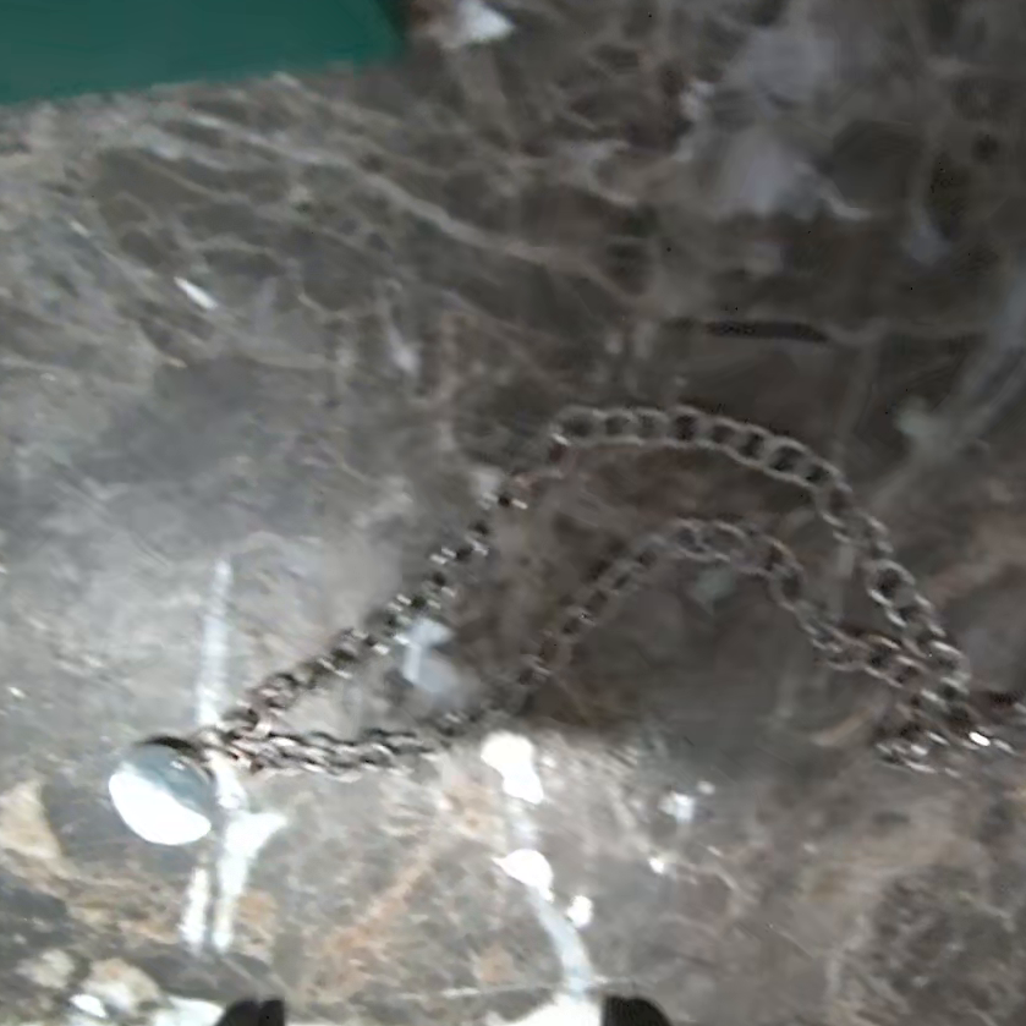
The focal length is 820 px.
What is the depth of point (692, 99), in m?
0.108
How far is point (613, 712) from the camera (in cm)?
13.2
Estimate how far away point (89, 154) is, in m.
0.116
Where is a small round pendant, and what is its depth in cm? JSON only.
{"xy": [160, 782], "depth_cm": 14.2}
